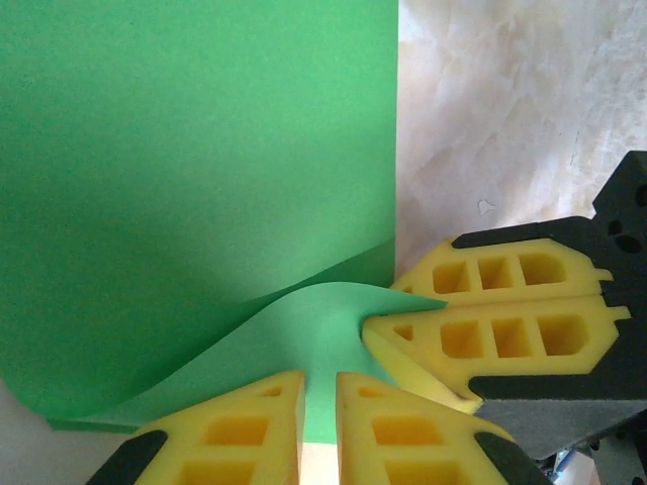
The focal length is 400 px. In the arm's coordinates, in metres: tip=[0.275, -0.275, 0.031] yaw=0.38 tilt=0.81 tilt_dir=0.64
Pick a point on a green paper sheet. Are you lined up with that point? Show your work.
Green paper sheet: at (306, 332)
Spot straight below the gripper: (292, 374)
Gap right in the picture ≈ 0.007 m
Gap up in the picture ≈ 0.009 m
Picture right, in the arm's axes = (cos(yaw), sin(yaw)) = (cos(0.38), sin(0.38)) = (0.929, 0.371)
Picture up, in the arm's axes = (-sin(yaw), cos(yaw)) = (-0.371, 0.929)
Move = gap right × picture right + gap up × picture up = 0.007 × (0.929, 0.371) + 0.009 × (-0.371, 0.929) = (0.003, 0.011) m
Target = tip + move = (0.275, -0.275) + (0.003, 0.011) = (0.278, -0.264) m
Length of the move = √(0.003² + 0.011²) = 0.011 m
Lined up (within 0.02 m)? 0.011 < 0.02, so yes
